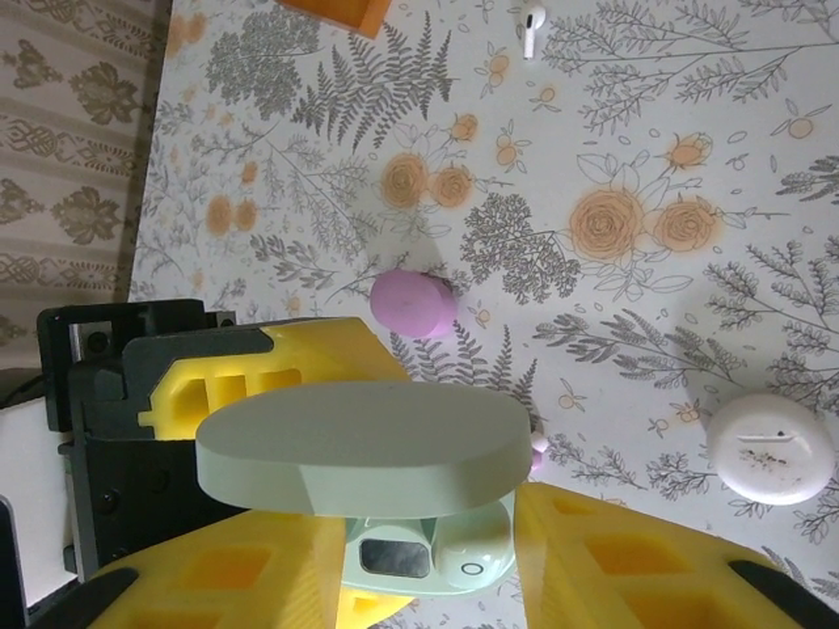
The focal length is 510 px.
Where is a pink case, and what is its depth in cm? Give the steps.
Position in the image: (413, 302)
Opposite edges: (370, 297), (455, 311)
Apparent span = sqrt((455 - 370)**2 + (311 - 297)**2) = 86 px
Real span ~ 5.8 cm
Depth = focal length * real span / apparent span = 510 * 5.8 / 86 = 34.4 cm
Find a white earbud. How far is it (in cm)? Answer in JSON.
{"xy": [530, 22], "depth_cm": 30.3}
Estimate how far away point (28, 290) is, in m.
0.568
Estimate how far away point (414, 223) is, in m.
0.362
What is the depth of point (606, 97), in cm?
29.1
